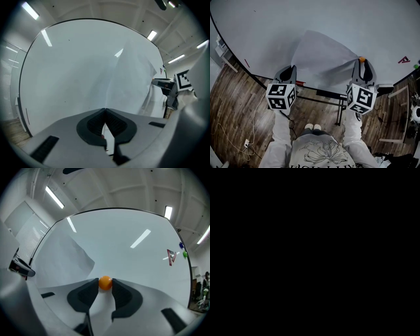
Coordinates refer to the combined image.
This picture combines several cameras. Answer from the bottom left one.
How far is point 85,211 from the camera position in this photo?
15.10 inches

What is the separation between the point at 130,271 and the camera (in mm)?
109

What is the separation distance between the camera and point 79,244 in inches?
6.93

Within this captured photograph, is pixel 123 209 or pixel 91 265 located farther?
pixel 123 209

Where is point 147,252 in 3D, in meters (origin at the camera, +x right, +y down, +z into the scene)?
(0.119, 0.002, 0.122)

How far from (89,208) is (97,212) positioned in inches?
102.67

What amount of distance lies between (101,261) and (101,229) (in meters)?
0.14

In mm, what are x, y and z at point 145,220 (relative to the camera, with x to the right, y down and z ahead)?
(193, -151, 192)

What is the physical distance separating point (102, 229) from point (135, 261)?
16.5 centimetres

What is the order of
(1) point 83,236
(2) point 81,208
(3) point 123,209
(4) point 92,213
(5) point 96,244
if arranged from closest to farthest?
(5) point 96,244, (1) point 83,236, (3) point 123,209, (4) point 92,213, (2) point 81,208

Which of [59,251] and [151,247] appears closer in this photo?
[151,247]

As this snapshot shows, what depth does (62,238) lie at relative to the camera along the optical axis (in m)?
0.24

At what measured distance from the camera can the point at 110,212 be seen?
0.28 metres

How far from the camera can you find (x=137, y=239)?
0.489ft

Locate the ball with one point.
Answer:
[105, 282]

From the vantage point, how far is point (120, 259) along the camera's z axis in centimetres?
12.7

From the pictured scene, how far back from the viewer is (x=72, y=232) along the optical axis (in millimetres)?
236

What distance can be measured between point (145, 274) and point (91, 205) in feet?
9.74

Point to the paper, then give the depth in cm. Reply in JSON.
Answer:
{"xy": [63, 258], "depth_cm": 15.3}

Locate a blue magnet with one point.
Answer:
(180, 245)
